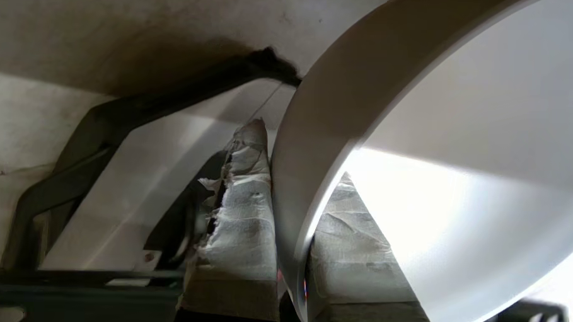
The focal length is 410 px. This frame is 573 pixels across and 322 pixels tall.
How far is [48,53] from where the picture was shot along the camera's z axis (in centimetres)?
54.1

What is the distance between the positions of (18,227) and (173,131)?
0.653ft

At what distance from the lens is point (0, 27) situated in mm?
501

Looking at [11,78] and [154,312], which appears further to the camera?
[11,78]

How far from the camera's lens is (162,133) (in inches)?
16.61

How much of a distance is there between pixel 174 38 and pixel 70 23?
0.486 feet

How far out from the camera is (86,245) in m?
0.439

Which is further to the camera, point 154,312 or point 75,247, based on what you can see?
point 75,247

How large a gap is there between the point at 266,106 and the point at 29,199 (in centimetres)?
27.2

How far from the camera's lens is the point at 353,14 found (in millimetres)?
737

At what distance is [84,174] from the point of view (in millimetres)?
422

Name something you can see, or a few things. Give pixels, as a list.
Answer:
- dish [473,118]

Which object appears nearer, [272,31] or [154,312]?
[154,312]

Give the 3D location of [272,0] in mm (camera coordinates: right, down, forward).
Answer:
(-24, -259, 660)

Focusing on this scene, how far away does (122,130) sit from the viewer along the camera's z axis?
0.416 m

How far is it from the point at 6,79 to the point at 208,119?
12.91 inches

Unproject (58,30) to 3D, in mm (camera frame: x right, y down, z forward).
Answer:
(-313, -180, 534)

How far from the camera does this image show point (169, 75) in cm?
63.8
